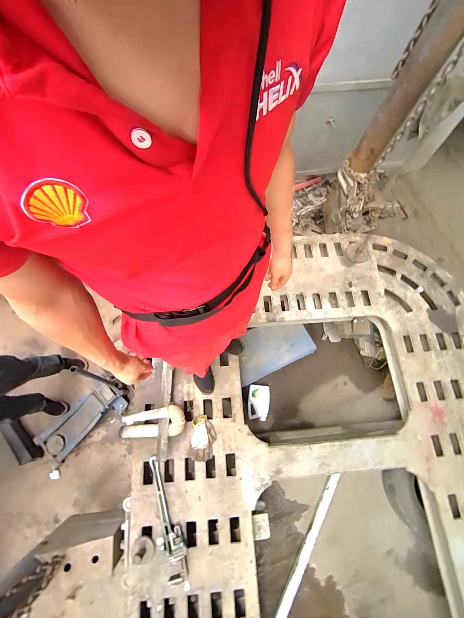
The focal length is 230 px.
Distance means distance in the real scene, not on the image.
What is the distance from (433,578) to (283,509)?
0.95 meters

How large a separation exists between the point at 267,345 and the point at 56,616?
2.06 meters

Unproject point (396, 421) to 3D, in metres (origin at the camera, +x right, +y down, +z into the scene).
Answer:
(1.194, 0.816, 1.692)

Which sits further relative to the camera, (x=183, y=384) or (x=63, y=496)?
(x=63, y=496)

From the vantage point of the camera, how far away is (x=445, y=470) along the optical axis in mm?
1256

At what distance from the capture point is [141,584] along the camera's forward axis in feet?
3.56

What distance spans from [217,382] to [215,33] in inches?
53.58

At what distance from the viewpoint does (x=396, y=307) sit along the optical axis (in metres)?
1.54

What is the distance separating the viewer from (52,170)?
14.4 cm

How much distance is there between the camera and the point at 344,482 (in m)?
1.68

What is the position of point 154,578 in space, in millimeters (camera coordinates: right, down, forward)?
(-361, 1258, 1088)

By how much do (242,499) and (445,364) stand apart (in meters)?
1.43

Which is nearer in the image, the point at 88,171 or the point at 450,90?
the point at 88,171

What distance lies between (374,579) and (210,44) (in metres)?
2.46

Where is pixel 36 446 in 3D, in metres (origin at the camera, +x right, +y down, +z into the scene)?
(-1.389, 0.979, 1.659)

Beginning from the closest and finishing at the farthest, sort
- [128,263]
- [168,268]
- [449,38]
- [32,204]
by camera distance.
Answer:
1. [32,204]
2. [128,263]
3. [168,268]
4. [449,38]

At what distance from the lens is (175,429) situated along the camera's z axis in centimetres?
121.3

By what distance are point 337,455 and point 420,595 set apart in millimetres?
1092

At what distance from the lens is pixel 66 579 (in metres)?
1.06

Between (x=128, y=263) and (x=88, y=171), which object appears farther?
(x=128, y=263)

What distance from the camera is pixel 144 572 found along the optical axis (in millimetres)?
1090

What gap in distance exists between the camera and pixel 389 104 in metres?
1.25

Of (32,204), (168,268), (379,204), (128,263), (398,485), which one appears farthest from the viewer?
(379,204)
